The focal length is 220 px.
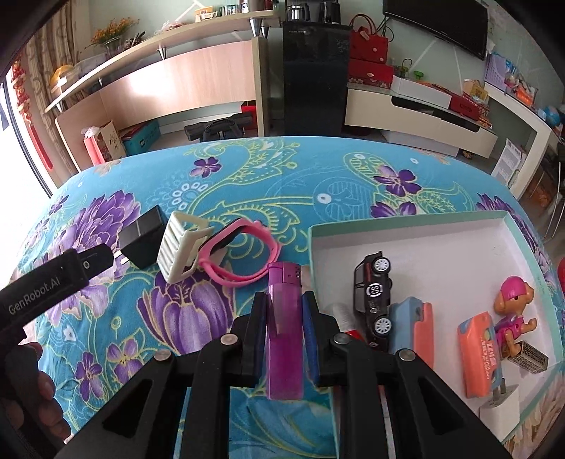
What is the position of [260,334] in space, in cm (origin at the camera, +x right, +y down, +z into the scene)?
(-0.9, 3.8, 8.4)

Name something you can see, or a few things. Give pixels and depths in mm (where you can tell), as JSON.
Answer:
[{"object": "pink wristband", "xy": [240, 258], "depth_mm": 186}, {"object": "low white TV bench", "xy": [420, 117], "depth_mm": 925}, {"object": "white plug", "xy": [501, 413]}, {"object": "blue-and-orange case", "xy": [413, 318], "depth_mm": 115}, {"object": "orange pack", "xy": [482, 353]}, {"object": "toy pup", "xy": [514, 307]}]

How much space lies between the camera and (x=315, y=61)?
2.486 ft

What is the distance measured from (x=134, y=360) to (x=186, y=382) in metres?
0.114

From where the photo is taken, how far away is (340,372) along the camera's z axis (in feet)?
0.214

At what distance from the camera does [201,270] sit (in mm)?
180

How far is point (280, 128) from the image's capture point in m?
1.214

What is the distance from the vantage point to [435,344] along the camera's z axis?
0.405ft

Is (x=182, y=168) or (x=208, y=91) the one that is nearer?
(x=182, y=168)

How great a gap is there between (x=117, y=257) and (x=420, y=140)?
1588mm

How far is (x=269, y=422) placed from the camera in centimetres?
10.5

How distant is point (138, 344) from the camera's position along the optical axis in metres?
0.135

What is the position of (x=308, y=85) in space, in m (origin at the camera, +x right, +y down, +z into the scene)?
(0.135, -0.786, 0.872)

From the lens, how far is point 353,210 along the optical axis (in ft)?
0.688

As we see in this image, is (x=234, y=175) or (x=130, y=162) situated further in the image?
(x=130, y=162)

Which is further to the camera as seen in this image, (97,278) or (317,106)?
(317,106)

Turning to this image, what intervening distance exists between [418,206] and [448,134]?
1.383 metres

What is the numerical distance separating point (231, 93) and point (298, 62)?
18.46 inches
